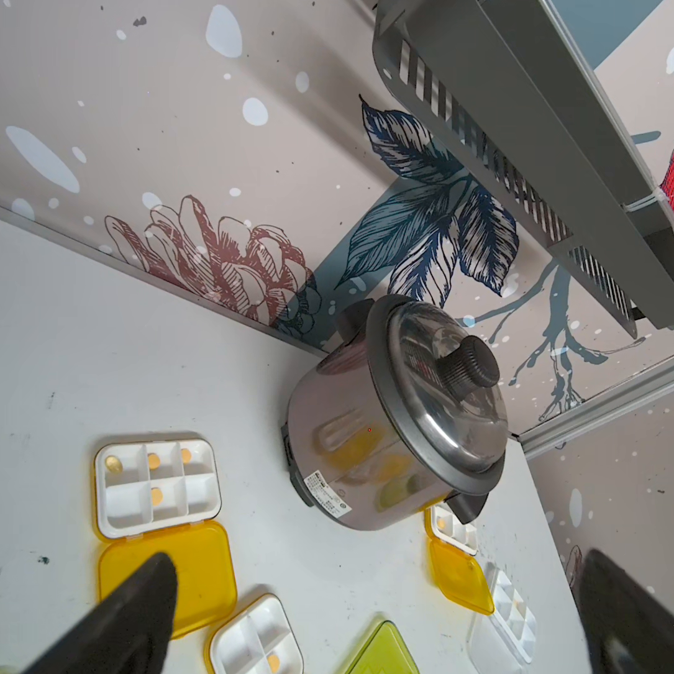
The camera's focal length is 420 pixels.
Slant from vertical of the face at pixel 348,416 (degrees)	3
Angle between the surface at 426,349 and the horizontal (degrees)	9
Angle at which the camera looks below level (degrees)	35
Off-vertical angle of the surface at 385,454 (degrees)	2
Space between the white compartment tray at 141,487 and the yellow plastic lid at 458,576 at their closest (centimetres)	29.1
